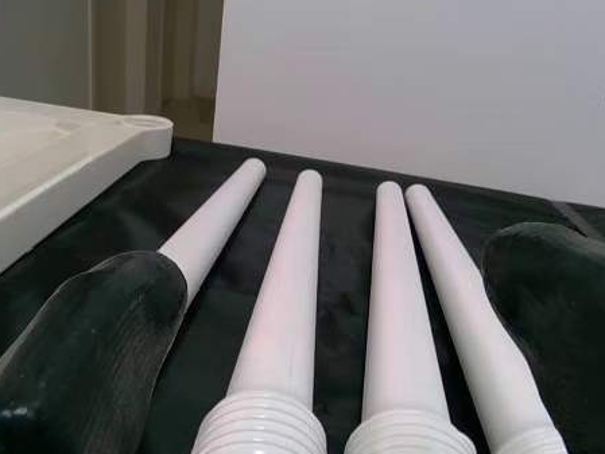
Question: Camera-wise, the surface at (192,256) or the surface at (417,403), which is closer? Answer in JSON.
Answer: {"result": "surface at (417,403)"}

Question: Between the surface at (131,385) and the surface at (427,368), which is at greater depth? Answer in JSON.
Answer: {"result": "surface at (427,368)"}

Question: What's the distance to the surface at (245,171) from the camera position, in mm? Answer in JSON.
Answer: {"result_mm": 489}

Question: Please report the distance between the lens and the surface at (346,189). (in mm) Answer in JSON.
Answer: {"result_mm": 546}

